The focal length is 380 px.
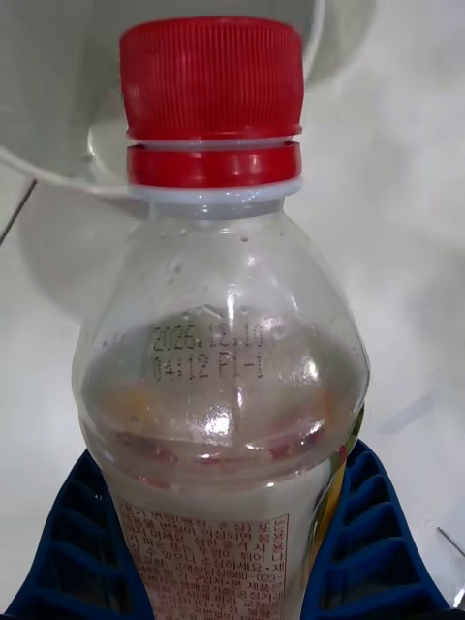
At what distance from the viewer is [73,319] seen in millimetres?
393

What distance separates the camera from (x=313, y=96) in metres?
0.419

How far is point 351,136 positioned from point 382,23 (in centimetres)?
12.8

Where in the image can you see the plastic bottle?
(222,387)

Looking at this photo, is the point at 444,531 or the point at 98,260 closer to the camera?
the point at 98,260

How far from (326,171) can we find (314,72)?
0.110 m

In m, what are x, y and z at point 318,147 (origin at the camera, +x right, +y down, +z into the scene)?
(0.097, -0.183, 0.422)

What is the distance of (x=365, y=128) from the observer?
425 millimetres

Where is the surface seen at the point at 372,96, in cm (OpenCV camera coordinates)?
(15.8, -24.2, 42.3)

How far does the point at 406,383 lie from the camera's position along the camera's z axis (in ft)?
1.461

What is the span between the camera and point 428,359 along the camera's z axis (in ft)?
1.463

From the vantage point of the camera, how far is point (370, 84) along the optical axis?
42.3 cm

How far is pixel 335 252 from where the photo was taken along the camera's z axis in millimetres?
430

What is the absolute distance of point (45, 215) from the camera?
1.260 feet

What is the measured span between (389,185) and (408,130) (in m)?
0.066

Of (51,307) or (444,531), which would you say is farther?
(444,531)

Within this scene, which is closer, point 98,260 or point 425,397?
point 98,260

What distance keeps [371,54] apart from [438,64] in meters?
0.078
